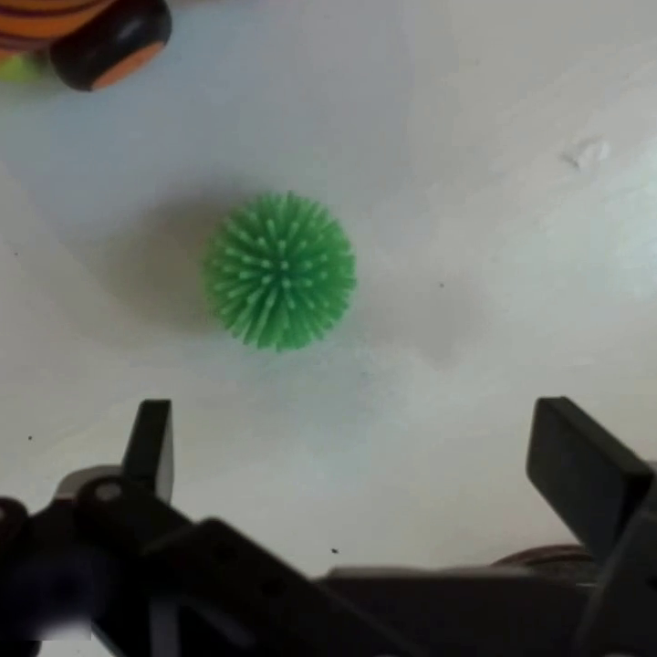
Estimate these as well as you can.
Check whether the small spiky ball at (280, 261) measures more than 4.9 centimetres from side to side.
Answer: No.
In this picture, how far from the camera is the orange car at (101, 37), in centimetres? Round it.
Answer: 14
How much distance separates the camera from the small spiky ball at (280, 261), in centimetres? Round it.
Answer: 16
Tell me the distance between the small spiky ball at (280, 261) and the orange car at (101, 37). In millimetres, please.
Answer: 63
